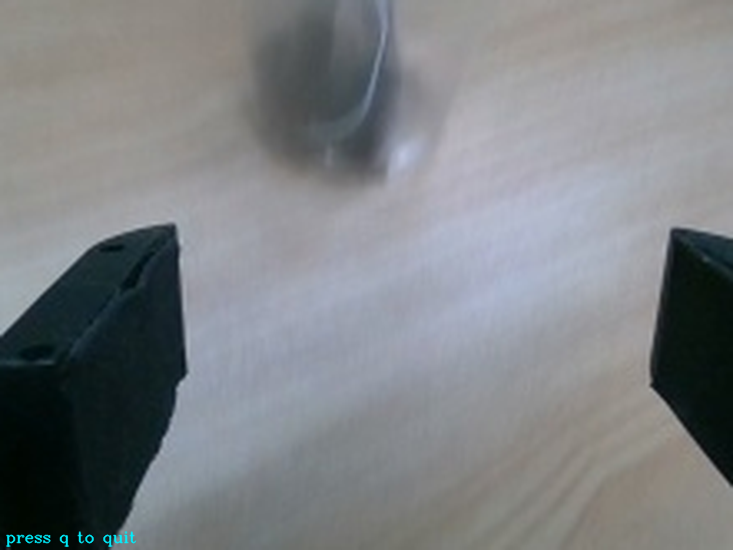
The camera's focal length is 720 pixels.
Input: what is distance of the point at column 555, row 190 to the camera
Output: ~6.9 inches.
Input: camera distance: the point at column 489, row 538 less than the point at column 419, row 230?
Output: Yes.
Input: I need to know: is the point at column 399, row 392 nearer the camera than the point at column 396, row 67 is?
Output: Yes.
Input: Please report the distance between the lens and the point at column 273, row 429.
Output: ~5.2 inches.
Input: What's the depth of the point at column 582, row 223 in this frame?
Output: ~6.7 inches.
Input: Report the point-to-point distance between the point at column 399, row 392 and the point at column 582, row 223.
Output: ~2.5 inches.
